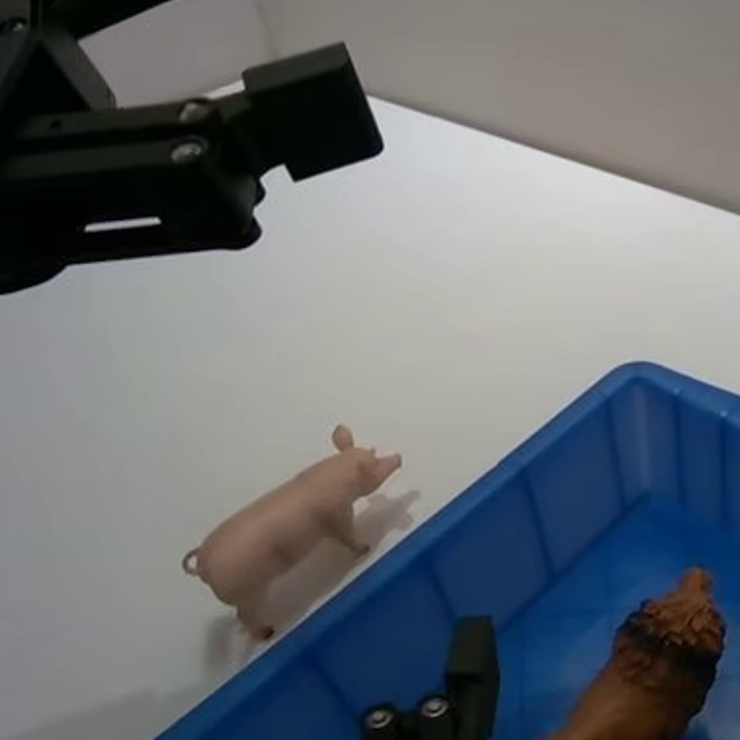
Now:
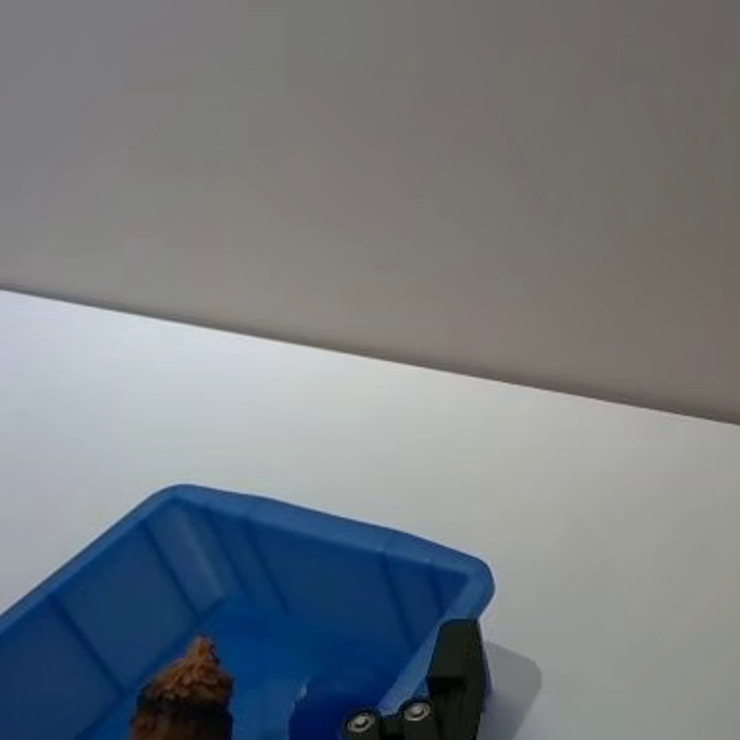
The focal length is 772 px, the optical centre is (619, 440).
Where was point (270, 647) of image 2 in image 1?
[706, 564]
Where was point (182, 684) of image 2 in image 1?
[692, 629]
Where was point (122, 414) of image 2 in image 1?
[523, 253]
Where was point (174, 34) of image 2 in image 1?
out of view
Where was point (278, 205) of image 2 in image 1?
[726, 32]
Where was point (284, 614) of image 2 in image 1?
[720, 527]
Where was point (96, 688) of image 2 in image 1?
[536, 568]
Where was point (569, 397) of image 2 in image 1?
out of view
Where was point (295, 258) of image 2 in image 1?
[727, 99]
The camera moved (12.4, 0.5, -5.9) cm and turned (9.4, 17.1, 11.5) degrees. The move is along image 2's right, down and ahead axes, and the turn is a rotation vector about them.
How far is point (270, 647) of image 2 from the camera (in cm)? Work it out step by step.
Match in image 1: (706, 564)
Lens distortion: small
Without the rotation = (706, 564) rotated by (-9.4, -17.1, -11.5) degrees = (511, 703)
Shift in x = 511 - 270 = 241 px
Pixels from centre = 511 - 619 = -108 px
Depth = (focal length * move right - pixels from centre * move ahead) / shift = (772 * 12.4 - (-108) * (-5.9)) / 241 = (9572.8 - 637.2) / 241 = 8935.6 / 241 = 37.1 cm
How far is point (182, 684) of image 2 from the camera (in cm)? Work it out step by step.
Match in image 1: (692, 629)
Lens distortion: small
Without the rotation = (692, 629) rotated by (-9.4, -17.1, -11.5) degrees = (510, 777)
Shift in x = 510 - 182 = 328 px
Pixels from centre = 510 - 619 = -109 px
Depth = (focal length * move right - pixels from centre * move ahead) / shift = (772 * 12.4 - (-109) * (-5.9)) / 328 = (9572.8 - 643.1) / 328 = 8929.7 / 328 = 27.2 cm
